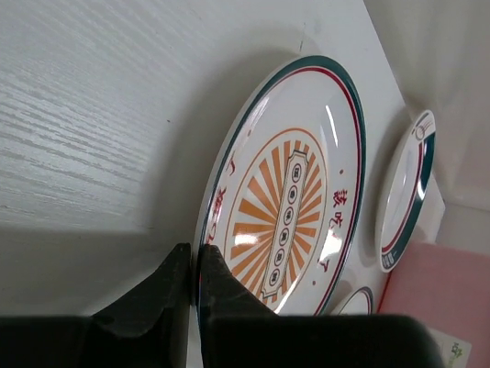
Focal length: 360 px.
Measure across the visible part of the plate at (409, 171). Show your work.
True span ≈ 17.1 cm
Edge pixels: (382, 270), (425, 111)
Apparent span = √((425 − 382)² + (270 − 111)²) = 165 px
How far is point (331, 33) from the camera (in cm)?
21.0
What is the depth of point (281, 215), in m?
0.206
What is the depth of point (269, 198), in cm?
19.2
